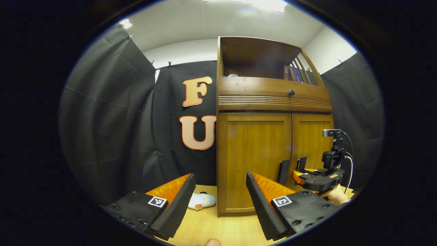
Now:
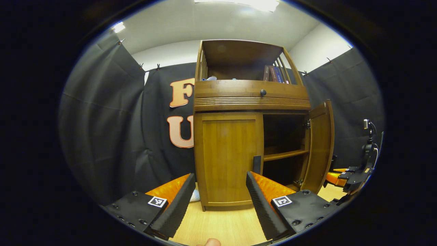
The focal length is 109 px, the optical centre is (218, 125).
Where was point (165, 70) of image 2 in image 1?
[177, 68]
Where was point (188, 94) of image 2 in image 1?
[203, 93]
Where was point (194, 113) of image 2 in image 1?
[217, 112]
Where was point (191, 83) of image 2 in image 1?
[205, 81]
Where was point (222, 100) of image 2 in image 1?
[249, 99]
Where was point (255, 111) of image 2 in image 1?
[284, 112]
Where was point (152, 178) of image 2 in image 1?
[161, 180]
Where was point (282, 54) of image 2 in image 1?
[300, 54]
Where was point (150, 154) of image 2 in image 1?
[159, 155]
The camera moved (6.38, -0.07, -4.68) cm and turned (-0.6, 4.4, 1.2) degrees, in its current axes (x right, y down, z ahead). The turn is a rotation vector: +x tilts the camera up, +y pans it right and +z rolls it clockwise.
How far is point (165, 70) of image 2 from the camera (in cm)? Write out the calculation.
In image 1: (177, 68)
Lens distortion: too large to triangulate
Depth ≈ 100.5 cm
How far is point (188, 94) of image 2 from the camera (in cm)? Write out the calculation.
In image 1: (203, 93)
Lens distortion: too large to triangulate
Depth ≈ 94.4 cm
